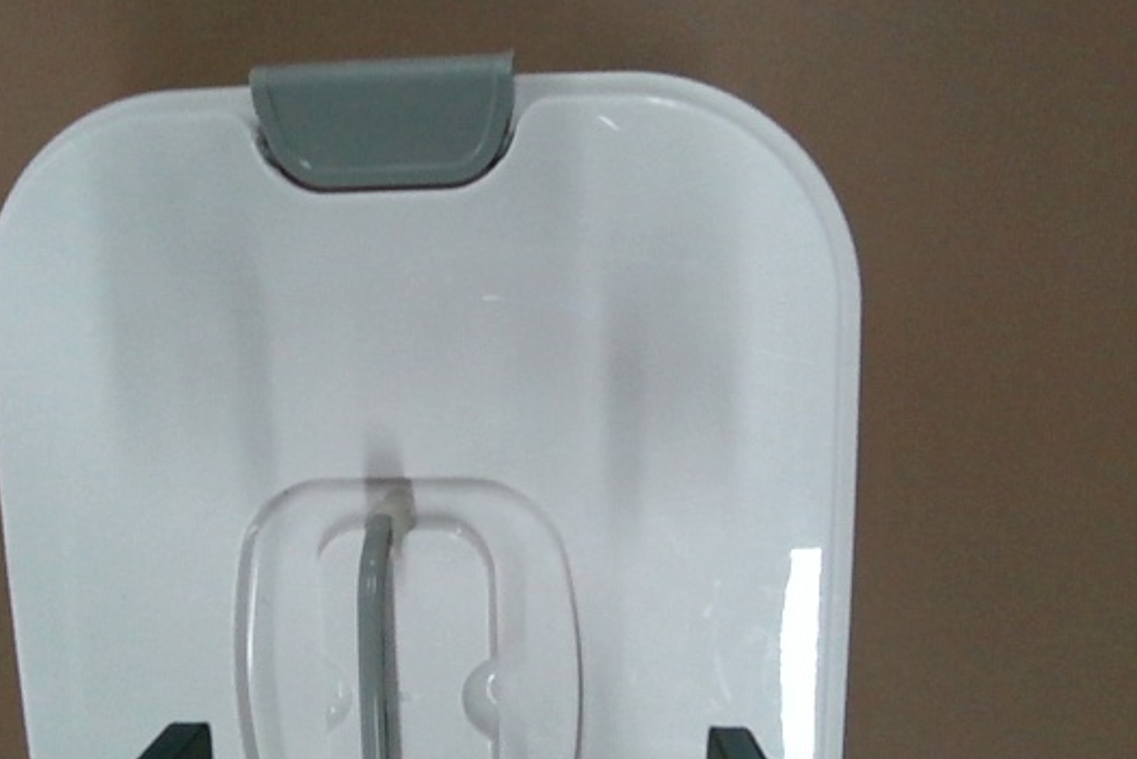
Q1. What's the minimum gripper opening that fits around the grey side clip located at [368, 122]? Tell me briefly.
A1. Around 1.1 inches across.

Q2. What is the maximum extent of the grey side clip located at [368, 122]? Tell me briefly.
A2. around 2.4 inches

